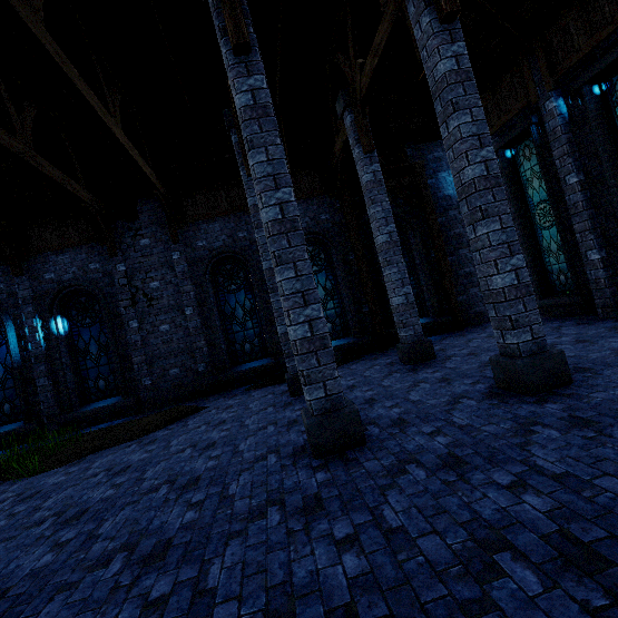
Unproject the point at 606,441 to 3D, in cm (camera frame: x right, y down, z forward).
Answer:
(279, 124, 341)

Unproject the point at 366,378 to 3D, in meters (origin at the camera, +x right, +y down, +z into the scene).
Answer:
(1.41, 1.67, 8.75)

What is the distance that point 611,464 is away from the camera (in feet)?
9.97

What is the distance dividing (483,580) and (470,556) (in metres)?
0.22

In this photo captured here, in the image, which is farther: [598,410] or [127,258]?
[127,258]

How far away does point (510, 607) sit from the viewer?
2007 millimetres

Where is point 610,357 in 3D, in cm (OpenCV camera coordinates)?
(483, 77, 578)

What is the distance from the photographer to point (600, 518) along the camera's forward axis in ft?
8.16

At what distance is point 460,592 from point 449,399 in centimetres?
378

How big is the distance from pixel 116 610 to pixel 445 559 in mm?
2466

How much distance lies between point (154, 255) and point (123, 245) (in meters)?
1.07

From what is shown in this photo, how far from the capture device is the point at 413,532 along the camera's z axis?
2796 mm

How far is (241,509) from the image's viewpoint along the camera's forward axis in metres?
3.81

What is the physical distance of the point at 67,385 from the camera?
1144 cm

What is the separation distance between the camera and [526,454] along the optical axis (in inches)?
139

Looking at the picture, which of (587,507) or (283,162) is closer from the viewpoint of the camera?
(587,507)

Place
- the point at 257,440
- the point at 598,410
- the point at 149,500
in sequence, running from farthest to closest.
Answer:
1. the point at 257,440
2. the point at 149,500
3. the point at 598,410

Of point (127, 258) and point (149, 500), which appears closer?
point (149, 500)

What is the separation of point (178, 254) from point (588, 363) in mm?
11231

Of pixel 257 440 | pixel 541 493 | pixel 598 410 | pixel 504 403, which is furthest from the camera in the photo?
pixel 257 440

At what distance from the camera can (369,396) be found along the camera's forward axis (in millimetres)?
6989

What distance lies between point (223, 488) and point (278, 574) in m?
1.94

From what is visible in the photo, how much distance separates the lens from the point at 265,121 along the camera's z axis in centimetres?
481
